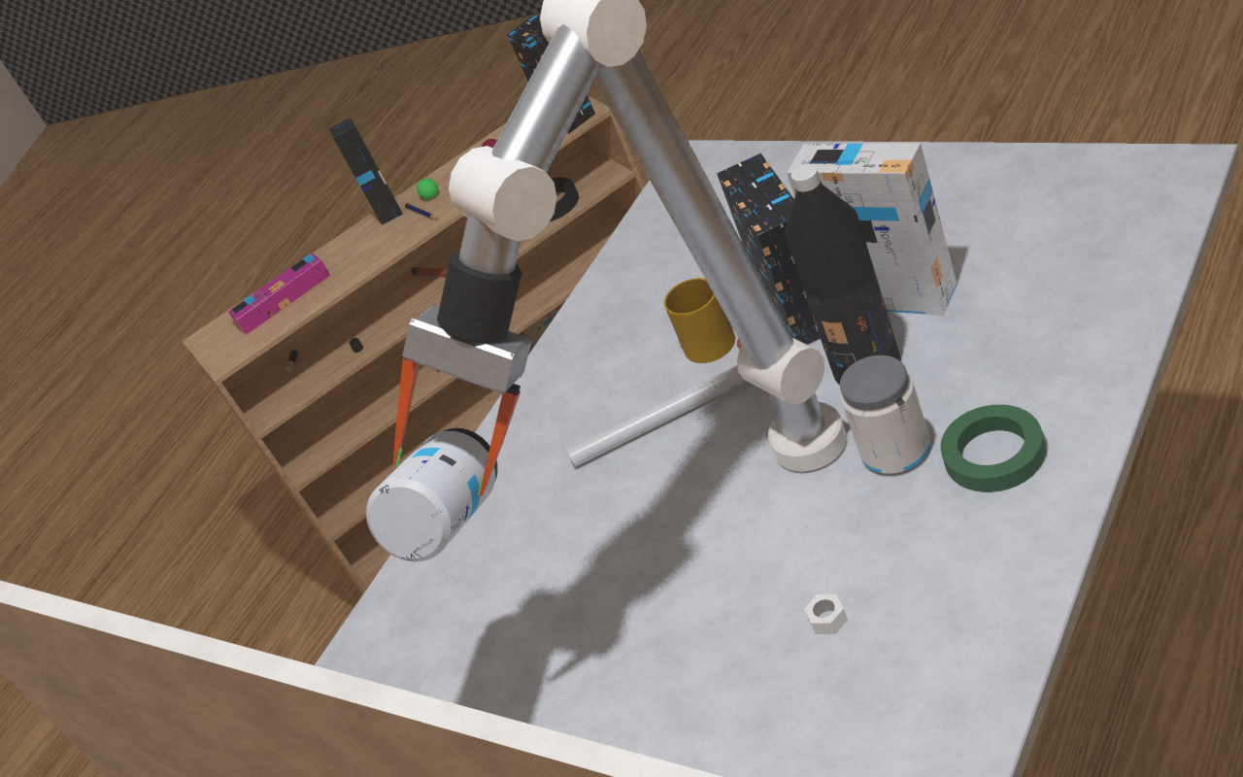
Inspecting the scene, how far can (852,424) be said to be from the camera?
5.753ft

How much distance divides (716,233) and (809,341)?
0.436m

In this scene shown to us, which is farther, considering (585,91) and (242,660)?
(585,91)

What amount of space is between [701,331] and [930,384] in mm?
315

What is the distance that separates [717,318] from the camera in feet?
6.580

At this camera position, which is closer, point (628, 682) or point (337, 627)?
point (628, 682)

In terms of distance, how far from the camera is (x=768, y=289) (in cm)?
202.6

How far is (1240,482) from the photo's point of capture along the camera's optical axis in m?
2.704

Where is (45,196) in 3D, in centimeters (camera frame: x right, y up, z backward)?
(-200.5, 66.7, -527.9)

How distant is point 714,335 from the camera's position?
201.4 cm

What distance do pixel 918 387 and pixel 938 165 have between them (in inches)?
17.81

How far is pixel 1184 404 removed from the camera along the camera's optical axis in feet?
9.436

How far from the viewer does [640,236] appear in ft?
7.568

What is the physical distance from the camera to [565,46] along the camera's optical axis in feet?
4.606

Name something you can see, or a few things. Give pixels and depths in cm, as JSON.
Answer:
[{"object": "hammer", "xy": [656, 415], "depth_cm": 196.7}, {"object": "jar", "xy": [885, 414], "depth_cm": 171.2}]

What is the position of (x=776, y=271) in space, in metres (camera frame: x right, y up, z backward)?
(0.195, 0.148, -1.915)

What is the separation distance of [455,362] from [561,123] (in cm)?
24.6
